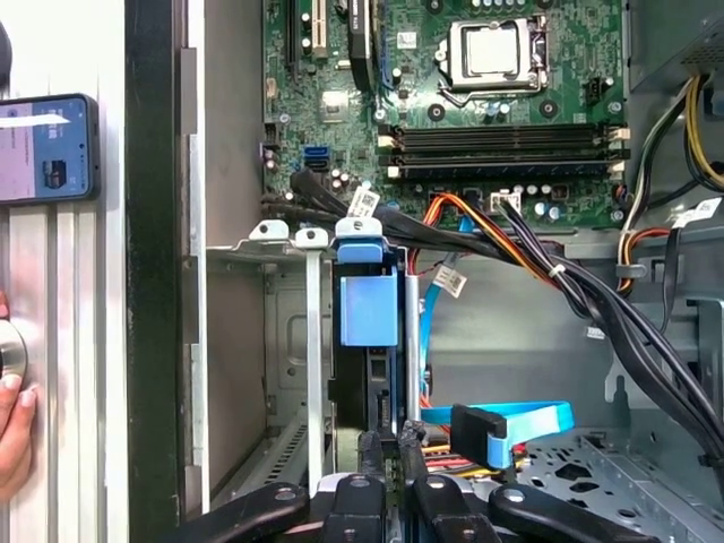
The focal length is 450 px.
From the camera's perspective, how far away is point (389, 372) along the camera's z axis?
0.173 meters

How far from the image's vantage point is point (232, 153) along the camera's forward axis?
10.06 inches

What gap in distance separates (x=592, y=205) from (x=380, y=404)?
217mm

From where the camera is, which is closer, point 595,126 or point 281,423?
point 595,126

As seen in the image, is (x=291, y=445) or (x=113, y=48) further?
(x=113, y=48)

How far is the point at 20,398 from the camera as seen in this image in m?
0.335

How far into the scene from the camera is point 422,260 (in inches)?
10.78

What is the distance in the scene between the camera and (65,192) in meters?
0.330

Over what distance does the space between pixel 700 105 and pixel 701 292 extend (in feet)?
0.518

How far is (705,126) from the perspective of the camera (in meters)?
0.303

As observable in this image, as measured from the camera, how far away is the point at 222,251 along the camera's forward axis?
182 millimetres

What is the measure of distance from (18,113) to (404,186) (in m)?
0.296

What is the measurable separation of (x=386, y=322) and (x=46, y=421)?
324 mm

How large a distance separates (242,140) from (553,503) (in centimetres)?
24.8

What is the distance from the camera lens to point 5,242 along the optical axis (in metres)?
0.349

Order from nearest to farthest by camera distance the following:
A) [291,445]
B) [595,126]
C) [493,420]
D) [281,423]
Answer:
[493,420] → [291,445] → [595,126] → [281,423]

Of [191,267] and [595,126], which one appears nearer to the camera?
[191,267]

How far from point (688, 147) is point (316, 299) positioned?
257 mm

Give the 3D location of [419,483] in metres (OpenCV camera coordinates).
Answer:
(0.014, 0.052, 0.112)

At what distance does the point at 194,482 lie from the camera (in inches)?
6.39

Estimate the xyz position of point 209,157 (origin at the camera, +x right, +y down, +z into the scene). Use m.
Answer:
(-0.077, -0.060, 0.225)

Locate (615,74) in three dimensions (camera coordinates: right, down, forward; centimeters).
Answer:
(17.1, -13.7, 29.8)

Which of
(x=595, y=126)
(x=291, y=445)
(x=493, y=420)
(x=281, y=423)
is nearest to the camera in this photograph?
(x=493, y=420)
